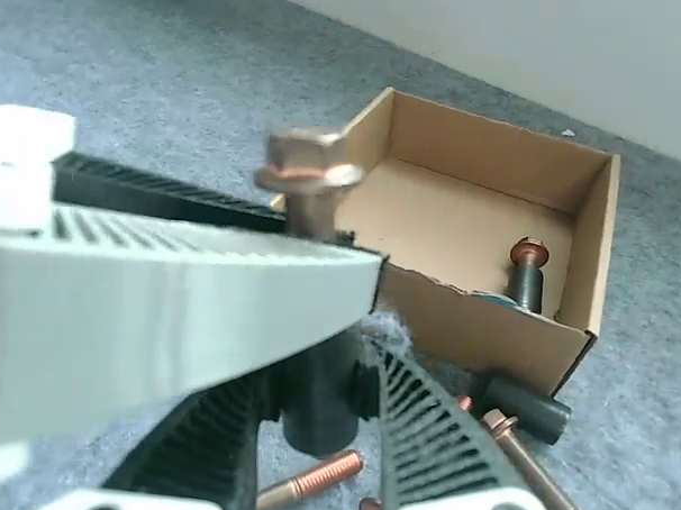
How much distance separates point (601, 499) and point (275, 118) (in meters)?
0.31

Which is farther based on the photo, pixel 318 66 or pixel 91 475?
pixel 318 66

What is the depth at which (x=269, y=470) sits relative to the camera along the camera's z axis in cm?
19.7

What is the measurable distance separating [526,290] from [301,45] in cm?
34.7

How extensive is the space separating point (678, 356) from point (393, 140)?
8.43 inches

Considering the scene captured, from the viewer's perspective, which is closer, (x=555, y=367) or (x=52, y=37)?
(x=555, y=367)

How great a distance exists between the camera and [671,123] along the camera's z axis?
38.7 centimetres

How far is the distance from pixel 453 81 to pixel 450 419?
1.395ft

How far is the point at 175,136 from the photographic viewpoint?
354 millimetres

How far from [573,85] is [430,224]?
21.9 centimetres

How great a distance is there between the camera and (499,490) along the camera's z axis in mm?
76

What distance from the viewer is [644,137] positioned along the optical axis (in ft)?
1.33

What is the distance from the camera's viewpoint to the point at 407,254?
0.29 m

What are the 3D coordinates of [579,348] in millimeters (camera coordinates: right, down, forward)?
(96, 38, 202)

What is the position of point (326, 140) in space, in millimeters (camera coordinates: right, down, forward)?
(-2, -18, 79)

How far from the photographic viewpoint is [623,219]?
335 millimetres

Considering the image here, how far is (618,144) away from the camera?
0.41 metres

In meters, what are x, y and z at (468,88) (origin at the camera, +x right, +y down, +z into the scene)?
(0.116, -0.151, 0.457)

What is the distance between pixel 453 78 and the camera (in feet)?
1.53

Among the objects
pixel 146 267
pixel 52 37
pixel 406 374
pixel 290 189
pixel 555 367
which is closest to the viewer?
pixel 146 267

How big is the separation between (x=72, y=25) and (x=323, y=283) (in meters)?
0.50

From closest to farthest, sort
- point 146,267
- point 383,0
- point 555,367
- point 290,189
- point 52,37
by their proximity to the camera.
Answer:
1. point 146,267
2. point 290,189
3. point 555,367
4. point 52,37
5. point 383,0

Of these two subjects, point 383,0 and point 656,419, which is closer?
point 656,419
